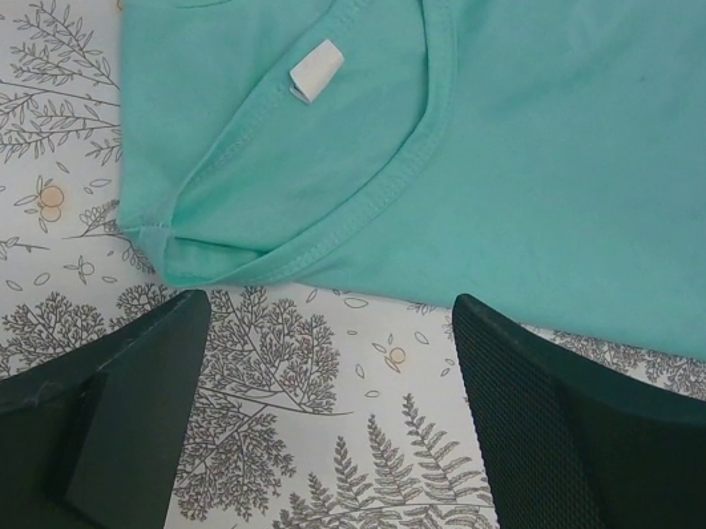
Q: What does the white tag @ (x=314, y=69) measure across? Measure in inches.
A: Around 0.7in, I'd say.
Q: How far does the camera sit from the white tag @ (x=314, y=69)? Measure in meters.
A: Depth: 0.249m.
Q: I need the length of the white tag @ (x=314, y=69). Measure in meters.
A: About 0.032m.
